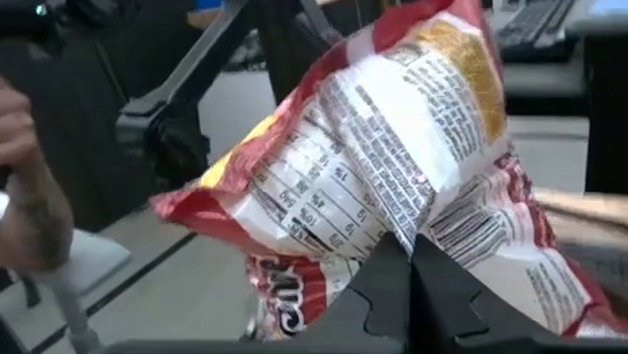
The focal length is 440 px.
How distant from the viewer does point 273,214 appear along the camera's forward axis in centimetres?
10.5

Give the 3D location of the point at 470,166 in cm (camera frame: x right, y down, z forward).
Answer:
(3.9, -0.2, 10.4)

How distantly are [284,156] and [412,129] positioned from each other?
31 millimetres

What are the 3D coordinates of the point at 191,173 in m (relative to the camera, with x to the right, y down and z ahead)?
(-0.143, -0.004, 0.532)

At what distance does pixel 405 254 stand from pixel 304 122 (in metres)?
0.041

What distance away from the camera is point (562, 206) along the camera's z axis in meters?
0.357

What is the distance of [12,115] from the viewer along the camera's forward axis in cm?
31.7

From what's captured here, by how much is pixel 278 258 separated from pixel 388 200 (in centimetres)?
3.6

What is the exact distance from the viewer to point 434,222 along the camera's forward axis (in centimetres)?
11.1

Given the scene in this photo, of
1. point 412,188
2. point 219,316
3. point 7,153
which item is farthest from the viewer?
point 219,316

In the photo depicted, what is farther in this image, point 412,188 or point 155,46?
point 155,46

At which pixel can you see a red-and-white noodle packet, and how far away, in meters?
[380, 135], 0.099 meters

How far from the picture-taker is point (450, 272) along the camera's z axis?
0.079 metres

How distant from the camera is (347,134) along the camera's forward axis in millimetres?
100

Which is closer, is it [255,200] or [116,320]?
[255,200]

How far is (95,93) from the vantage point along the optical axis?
1.942 metres

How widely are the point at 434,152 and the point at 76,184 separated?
83.11 inches

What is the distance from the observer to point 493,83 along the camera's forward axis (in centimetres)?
10.4
